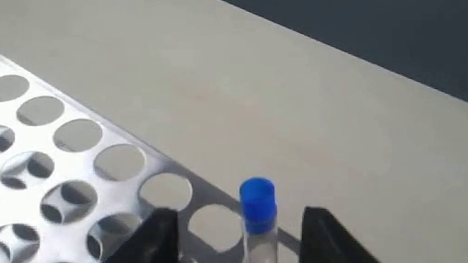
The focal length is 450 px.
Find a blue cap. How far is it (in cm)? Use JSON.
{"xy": [256, 192], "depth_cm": 14.7}
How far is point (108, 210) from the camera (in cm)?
17.6
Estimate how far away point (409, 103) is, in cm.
41.1
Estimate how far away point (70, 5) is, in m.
0.478
